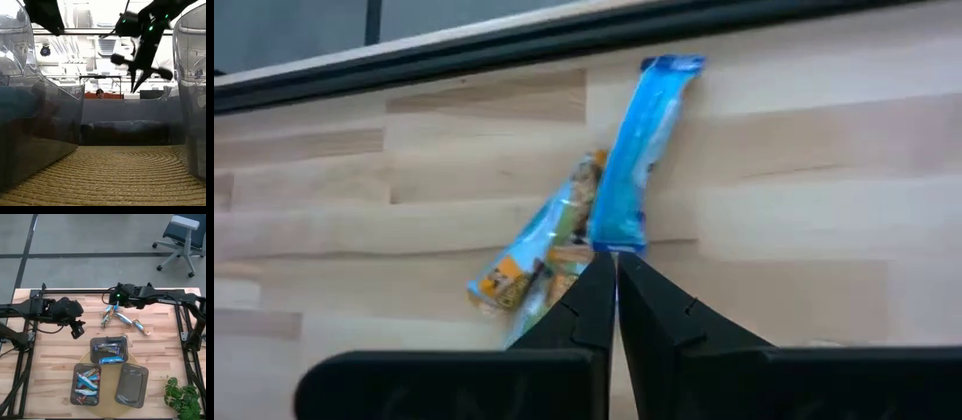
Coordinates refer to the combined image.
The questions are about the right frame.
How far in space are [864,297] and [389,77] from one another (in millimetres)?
352

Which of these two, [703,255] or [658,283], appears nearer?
[658,283]

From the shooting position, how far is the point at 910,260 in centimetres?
19.4

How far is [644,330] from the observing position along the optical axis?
7.8 centimetres

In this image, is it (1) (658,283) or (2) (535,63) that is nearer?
(1) (658,283)

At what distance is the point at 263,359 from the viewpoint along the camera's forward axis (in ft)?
1.061

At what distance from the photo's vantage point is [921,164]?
0.197m

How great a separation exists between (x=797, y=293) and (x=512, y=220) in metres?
0.182

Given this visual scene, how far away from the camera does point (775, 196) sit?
8.54 inches

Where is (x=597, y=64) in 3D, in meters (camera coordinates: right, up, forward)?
(0.008, 0.097, 0.258)

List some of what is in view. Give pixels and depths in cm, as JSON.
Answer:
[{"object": "plain blue bar", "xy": [640, 152], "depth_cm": 21.5}]

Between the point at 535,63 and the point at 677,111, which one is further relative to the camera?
the point at 535,63

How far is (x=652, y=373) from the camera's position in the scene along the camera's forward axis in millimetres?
74

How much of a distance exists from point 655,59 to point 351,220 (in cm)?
26.8

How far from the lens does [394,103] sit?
309 mm

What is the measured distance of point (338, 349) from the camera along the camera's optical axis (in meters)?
0.301

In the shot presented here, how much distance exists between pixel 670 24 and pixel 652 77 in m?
0.036

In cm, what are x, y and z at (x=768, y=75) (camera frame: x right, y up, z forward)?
(10.8, 7.8, 22.4)
